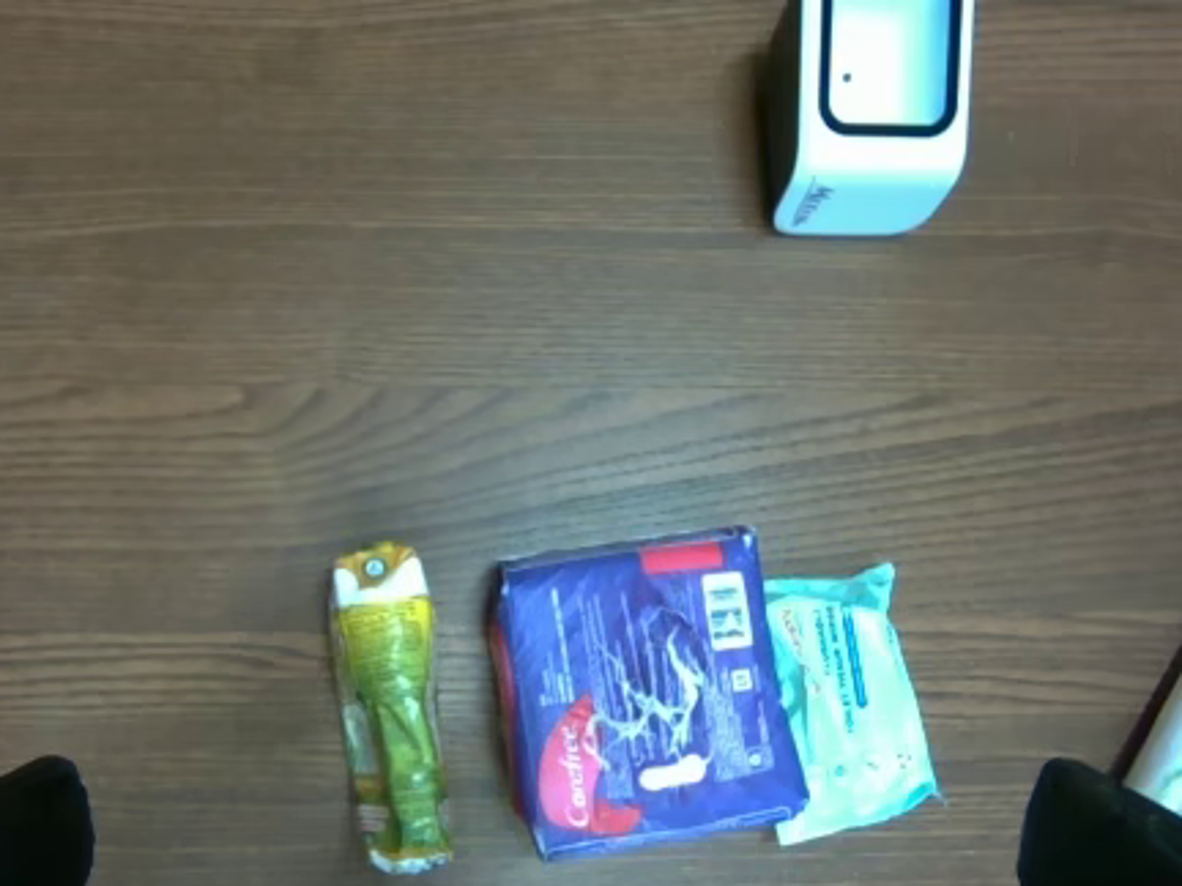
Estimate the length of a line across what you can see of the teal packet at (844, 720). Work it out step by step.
True size: about 11.4 cm
Edge pixels: (825, 581), (859, 824)
Apparent size = sqrt((859 - 825)^2 + (824 - 581)^2) = 245 px
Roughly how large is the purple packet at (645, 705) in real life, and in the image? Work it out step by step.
True size: about 12.5 cm
Edge pixels: (619, 546), (667, 837)
Apparent size = sqrt((667 - 619)^2 + (837 - 546)^2) = 295 px
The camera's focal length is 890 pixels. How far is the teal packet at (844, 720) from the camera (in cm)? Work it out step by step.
Depth = focal length * true size / apparent size = 890 * 11.4 / 245 = 41.4 cm
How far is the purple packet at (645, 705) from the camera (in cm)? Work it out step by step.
Depth = focal length * true size / apparent size = 890 * 12.5 / 295 = 37.7 cm
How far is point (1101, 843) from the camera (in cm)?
7.7
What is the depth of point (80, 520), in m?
0.427
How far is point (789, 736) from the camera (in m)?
0.387
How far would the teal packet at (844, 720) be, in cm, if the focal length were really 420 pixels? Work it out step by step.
Depth = focal length * true size / apparent size = 420 * 11.4 / 245 = 19.5 cm
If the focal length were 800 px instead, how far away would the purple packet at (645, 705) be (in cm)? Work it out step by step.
Depth = focal length * true size / apparent size = 800 * 12.5 / 295 = 33.9 cm
